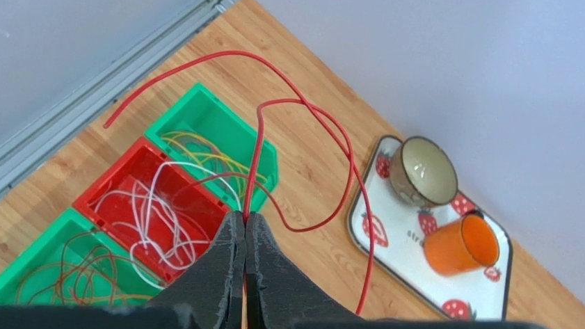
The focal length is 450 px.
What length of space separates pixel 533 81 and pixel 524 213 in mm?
296

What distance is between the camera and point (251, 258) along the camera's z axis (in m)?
0.104

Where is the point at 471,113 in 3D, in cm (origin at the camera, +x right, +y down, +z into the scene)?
(31.3, -9.0, 82.9)

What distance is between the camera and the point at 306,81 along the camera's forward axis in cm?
83.9

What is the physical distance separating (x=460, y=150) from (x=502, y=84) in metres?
0.159

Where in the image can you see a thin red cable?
[215, 53]

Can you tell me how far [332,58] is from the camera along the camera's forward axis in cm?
87.6

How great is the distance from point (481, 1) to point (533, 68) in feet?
0.446

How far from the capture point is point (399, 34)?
0.788 meters

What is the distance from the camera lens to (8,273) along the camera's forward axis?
1.254 feet

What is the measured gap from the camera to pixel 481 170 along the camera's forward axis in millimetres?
899

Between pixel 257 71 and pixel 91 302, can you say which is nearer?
pixel 91 302

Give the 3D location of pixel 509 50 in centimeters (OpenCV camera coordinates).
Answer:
(33.4, -17.7, 73.4)

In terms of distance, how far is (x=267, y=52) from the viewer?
2.678 ft

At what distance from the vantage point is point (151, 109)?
633 millimetres

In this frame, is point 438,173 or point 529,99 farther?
point 438,173

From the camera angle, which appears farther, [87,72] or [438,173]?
[438,173]

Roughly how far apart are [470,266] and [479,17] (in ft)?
1.283
